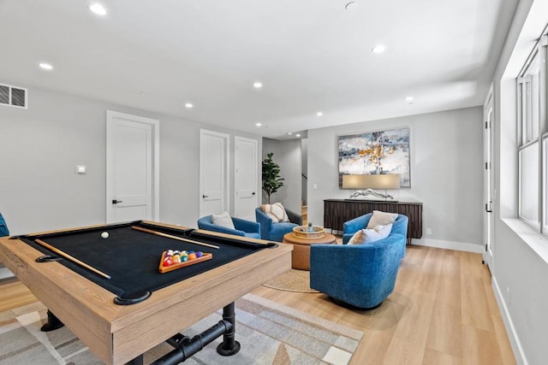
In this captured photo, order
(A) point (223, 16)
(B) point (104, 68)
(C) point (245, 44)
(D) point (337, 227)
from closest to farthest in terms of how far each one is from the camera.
1. (A) point (223, 16)
2. (C) point (245, 44)
3. (B) point (104, 68)
4. (D) point (337, 227)

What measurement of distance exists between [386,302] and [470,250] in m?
2.87

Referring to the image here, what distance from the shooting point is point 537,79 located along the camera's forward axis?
2020 mm

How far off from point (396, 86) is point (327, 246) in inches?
90.7

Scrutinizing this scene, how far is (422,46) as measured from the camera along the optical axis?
2.41m

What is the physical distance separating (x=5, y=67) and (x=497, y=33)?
15.6 ft

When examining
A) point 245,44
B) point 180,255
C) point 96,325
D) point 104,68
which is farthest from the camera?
point 104,68

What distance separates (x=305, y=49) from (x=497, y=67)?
204cm

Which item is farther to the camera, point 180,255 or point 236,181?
point 236,181

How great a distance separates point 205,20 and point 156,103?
2.56 m

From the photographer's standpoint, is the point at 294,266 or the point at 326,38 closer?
the point at 326,38

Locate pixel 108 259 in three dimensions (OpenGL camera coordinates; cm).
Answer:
(-102, -47, -163)

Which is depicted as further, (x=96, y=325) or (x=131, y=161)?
(x=131, y=161)

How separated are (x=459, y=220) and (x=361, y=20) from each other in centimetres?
412

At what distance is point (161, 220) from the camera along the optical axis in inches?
190

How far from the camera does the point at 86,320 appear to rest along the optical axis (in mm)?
971

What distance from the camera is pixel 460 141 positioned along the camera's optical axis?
458cm

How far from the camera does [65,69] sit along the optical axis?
290 centimetres

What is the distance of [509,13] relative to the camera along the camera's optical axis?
1.91 metres

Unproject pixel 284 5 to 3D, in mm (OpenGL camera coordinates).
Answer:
(74, 1233, -1841)

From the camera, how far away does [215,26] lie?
2.08 metres

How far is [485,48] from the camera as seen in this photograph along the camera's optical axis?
2434 millimetres

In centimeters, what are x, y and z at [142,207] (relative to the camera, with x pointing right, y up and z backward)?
(-230, -43, -462)
